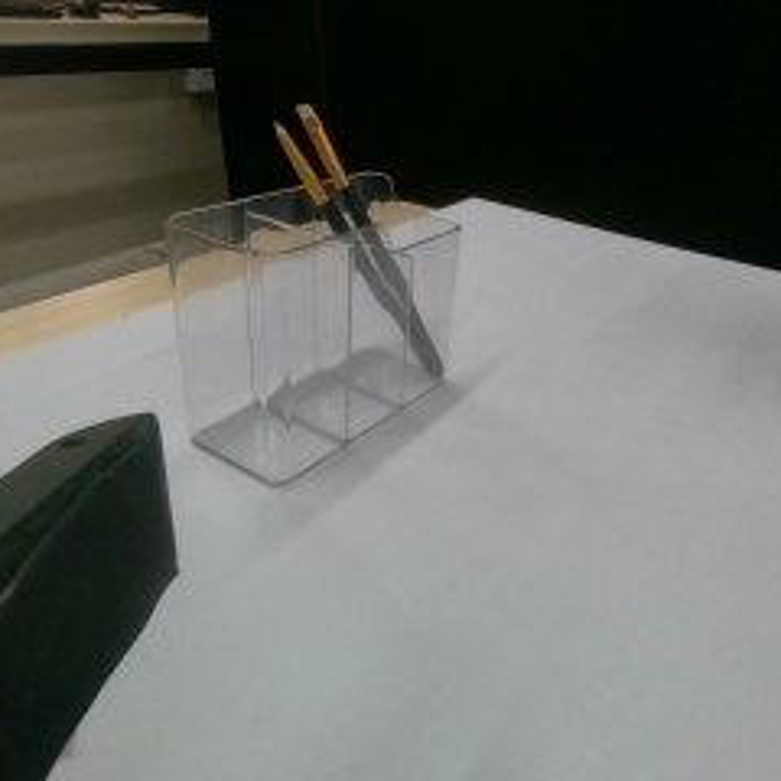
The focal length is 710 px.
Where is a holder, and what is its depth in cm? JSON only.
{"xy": [314, 333], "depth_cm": 27.3}
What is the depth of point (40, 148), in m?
1.424
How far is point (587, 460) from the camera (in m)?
0.330
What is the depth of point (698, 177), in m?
0.906
